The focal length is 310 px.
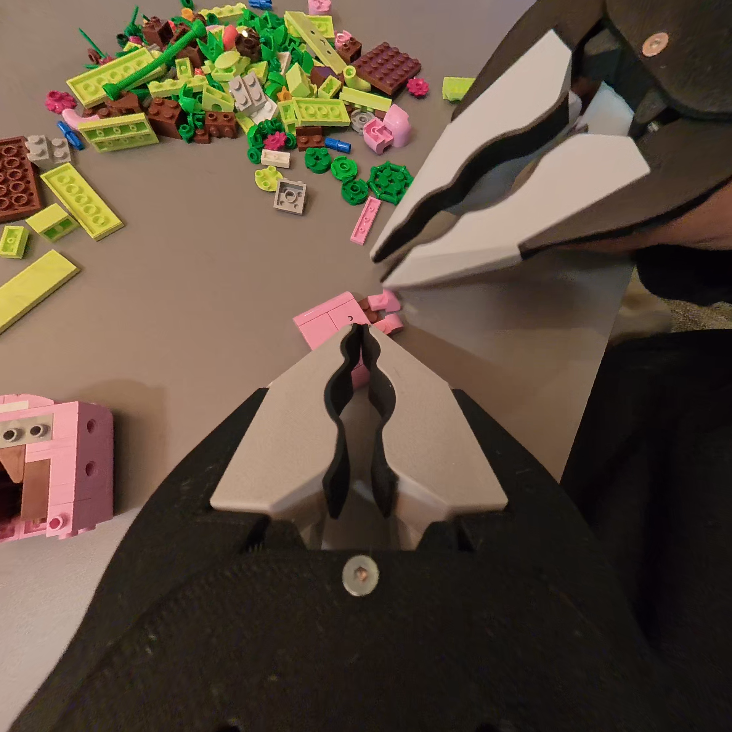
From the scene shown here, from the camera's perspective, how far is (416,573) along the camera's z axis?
0.050 meters

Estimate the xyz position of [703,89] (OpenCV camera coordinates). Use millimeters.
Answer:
(95, -77, 86)

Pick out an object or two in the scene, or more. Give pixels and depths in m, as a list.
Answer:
- grey table (206, 285): 0.160 m
- small pink brick assembly (328, 317): 0.153 m

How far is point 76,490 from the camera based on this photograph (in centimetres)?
10.8

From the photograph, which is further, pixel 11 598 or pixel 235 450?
pixel 11 598

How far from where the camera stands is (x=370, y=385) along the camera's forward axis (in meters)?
0.115

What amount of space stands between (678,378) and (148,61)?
1.150 ft

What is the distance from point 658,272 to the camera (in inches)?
7.34

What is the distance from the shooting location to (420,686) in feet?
0.130

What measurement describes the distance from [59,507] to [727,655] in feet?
0.796

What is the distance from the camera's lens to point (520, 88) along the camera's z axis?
113mm

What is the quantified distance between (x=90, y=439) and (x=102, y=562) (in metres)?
0.051

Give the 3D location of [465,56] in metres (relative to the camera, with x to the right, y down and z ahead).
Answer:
(0.074, -0.230, 0.228)

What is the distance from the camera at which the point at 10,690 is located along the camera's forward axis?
11.0 cm

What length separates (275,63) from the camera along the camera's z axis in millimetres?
182

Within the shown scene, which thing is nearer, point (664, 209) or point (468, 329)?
point (664, 209)

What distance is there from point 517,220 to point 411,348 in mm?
74

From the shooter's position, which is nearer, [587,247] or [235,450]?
[235,450]
